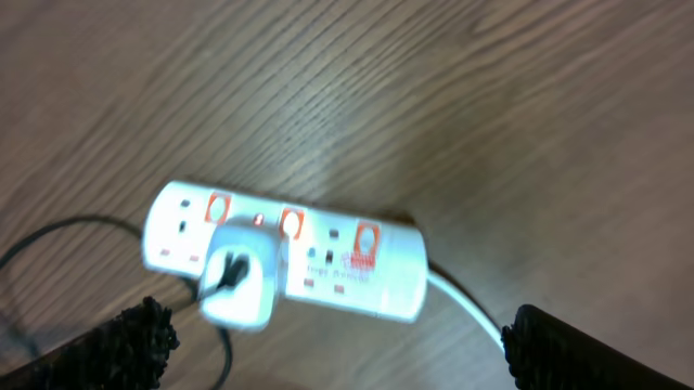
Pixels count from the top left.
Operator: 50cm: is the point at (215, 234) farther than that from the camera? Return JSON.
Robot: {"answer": false}
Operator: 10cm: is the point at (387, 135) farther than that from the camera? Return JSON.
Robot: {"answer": true}
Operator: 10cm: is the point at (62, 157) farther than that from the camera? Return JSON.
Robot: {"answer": true}
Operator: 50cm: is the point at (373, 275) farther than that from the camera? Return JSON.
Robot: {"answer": false}
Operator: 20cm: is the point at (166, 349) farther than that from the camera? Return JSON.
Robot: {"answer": false}
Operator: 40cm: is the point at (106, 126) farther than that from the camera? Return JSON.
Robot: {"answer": false}
